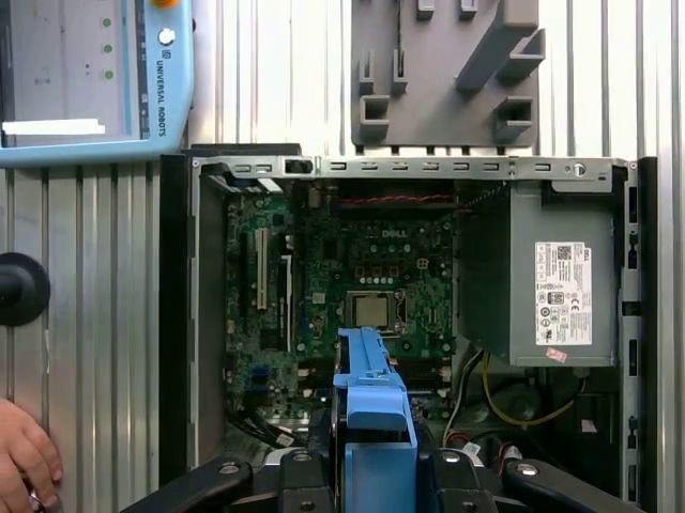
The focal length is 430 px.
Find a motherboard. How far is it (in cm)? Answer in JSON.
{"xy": [354, 268], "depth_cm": 45.5}
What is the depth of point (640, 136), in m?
0.474
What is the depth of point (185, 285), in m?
0.305
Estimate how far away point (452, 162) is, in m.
0.302
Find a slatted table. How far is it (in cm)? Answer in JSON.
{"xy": [106, 322], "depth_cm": 47.6}
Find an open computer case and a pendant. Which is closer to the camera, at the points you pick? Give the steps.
Open computer case: pixel (177, 322), depth ≈ 30.4 cm
Pendant: pixel (87, 76), depth ≈ 44.6 cm
Compare the depths: 30.4 < 44.6
Closer: open computer case
